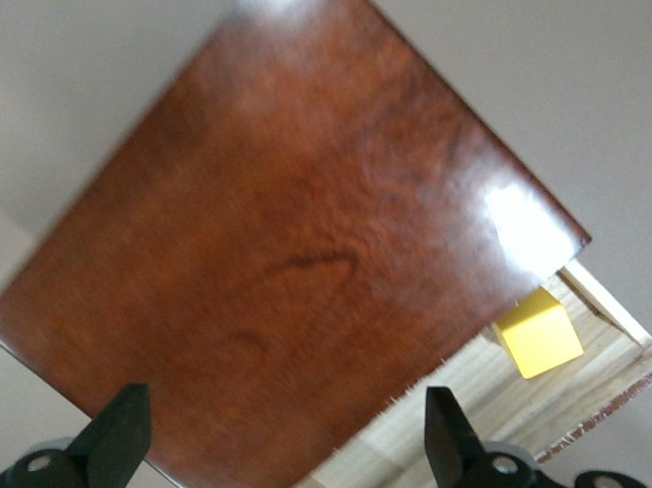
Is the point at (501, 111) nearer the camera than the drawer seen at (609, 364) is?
no

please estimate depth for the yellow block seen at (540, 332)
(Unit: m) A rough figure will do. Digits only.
0.36

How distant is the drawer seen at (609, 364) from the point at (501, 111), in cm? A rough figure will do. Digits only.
26

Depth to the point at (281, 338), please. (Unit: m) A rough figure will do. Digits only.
0.32

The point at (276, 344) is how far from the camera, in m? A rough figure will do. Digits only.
0.33

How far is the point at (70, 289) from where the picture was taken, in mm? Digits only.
321

